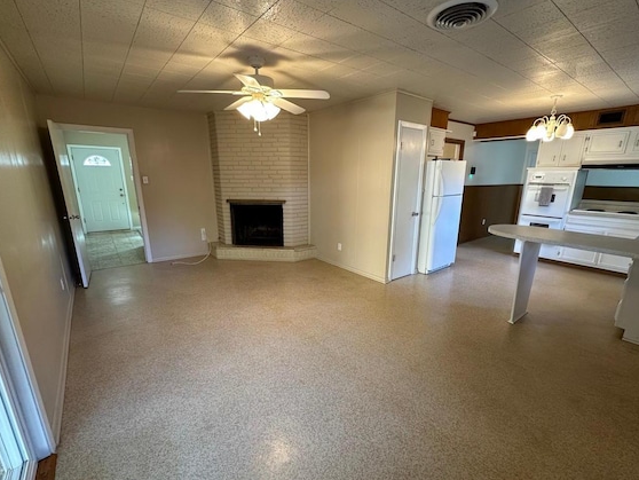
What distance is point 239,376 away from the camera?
2.14 meters

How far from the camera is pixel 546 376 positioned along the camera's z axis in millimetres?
2150

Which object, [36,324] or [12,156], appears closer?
[36,324]

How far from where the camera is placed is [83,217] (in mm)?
6885

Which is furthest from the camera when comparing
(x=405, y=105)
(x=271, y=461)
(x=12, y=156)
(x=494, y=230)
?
(x=405, y=105)

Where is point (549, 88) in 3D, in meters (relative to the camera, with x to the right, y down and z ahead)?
(2.56, -1.67, 3.37)

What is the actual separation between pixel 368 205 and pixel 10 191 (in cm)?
343

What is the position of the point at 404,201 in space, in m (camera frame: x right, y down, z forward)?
(1.14, -0.51, 4.01)

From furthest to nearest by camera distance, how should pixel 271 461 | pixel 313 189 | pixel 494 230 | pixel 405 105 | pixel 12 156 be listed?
pixel 313 189
pixel 405 105
pixel 494 230
pixel 12 156
pixel 271 461

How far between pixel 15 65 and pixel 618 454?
5172 mm

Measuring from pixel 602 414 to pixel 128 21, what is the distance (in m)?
3.88

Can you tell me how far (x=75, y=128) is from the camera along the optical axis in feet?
13.5

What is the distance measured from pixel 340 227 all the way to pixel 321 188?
756 mm

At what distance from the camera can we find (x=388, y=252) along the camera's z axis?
3.99 metres

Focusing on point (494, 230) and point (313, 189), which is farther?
point (313, 189)

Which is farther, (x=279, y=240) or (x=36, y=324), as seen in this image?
(x=279, y=240)

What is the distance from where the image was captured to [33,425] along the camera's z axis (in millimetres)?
1467

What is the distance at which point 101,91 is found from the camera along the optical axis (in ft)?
12.0

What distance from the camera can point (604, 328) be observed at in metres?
2.86

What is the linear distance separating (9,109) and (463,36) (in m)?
3.33

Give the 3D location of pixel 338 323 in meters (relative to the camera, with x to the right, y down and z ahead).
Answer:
(0.19, 0.83, 2.92)

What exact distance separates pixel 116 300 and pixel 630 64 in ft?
18.2

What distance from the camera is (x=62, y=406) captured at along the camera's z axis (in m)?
1.86
